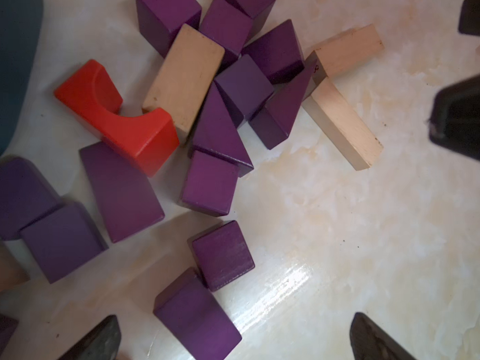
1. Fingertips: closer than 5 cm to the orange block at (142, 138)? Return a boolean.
false
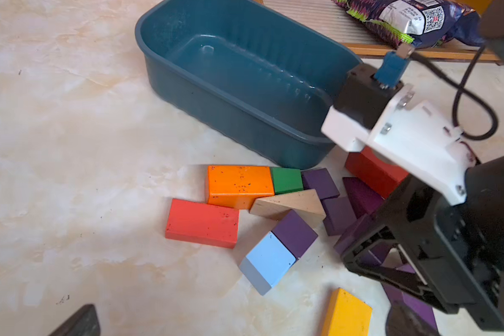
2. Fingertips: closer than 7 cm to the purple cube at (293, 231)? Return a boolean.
false
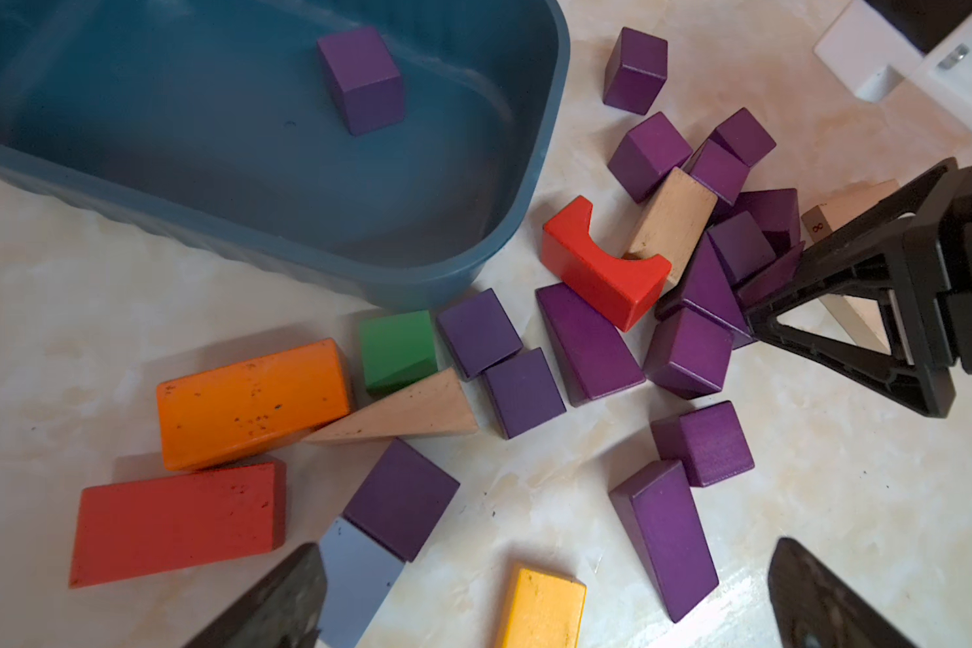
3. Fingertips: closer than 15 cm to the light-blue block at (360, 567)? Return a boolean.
true
